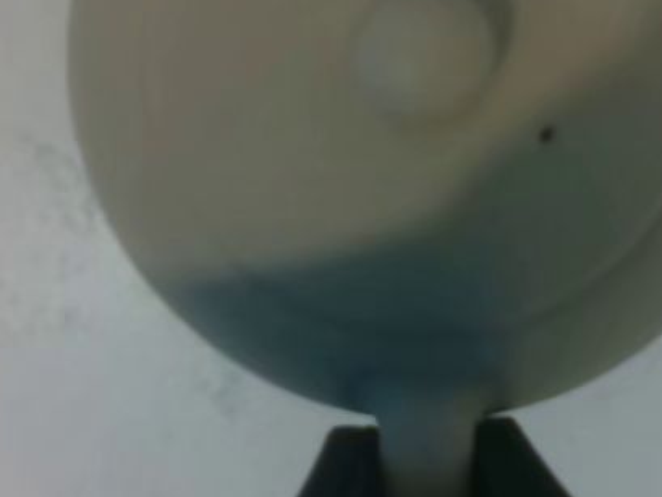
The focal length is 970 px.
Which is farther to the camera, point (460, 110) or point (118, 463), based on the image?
point (118, 463)

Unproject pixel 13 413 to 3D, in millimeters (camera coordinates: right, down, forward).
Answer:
(-71, 37, 225)

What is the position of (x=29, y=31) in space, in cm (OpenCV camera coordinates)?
(-6.1, -4.4, 20.0)

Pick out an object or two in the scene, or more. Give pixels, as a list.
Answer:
- brown teapot (342, 88)

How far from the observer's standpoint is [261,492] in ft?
0.738

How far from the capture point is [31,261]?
214 mm

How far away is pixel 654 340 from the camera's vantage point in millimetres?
200

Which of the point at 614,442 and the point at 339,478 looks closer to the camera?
the point at 339,478

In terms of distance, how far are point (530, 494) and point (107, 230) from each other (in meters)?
0.136

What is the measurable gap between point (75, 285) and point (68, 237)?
1.1 cm

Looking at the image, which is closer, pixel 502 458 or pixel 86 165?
pixel 502 458

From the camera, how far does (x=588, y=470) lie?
0.216 meters

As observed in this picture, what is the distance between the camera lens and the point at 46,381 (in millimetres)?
222

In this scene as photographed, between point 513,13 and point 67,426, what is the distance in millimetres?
134

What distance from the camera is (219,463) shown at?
0.734 ft

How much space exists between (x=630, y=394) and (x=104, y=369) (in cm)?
11.5

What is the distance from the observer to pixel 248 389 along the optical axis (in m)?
0.218

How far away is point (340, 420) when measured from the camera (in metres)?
0.218
